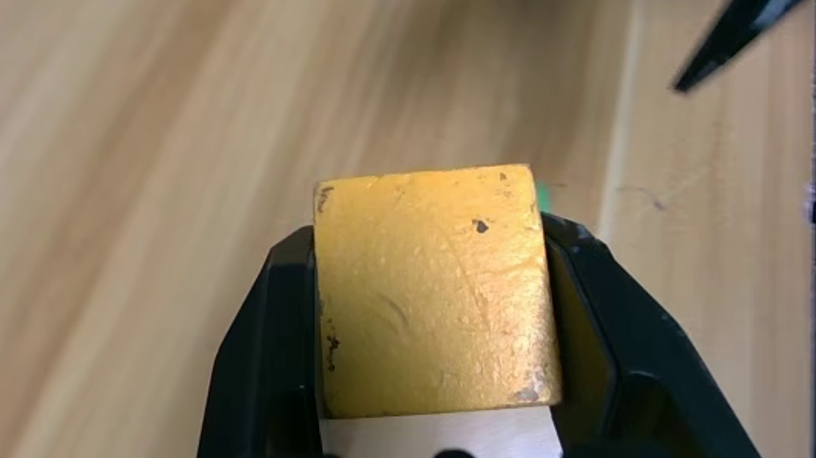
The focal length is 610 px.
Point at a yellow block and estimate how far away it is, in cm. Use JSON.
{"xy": [431, 258], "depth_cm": 11.1}
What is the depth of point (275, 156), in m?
0.310
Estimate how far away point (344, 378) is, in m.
0.107
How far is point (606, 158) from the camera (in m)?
0.296
